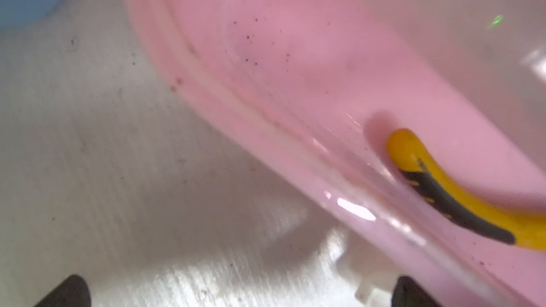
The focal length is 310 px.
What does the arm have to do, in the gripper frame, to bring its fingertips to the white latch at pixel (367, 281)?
Go 5.1 centimeters to the right, 2.3 centimeters down and 2.0 centimeters forward.
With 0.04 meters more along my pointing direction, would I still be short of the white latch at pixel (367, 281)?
no
